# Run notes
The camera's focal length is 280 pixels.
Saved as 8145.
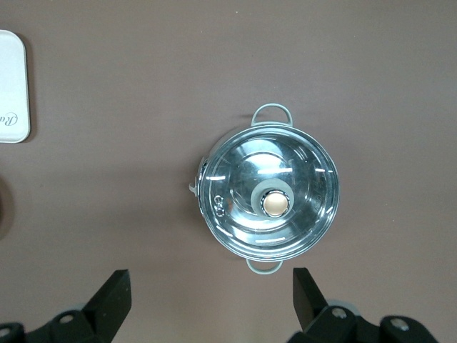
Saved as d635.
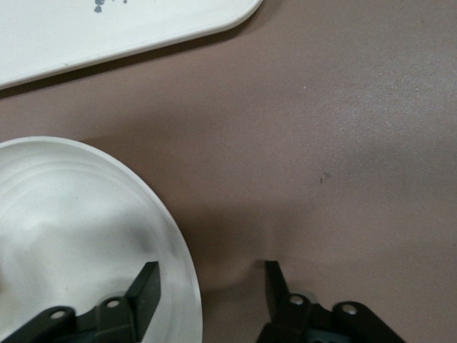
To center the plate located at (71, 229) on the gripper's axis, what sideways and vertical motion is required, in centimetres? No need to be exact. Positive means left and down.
[+9, -2]
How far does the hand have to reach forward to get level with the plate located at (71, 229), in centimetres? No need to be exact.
1
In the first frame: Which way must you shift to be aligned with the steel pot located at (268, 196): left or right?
right
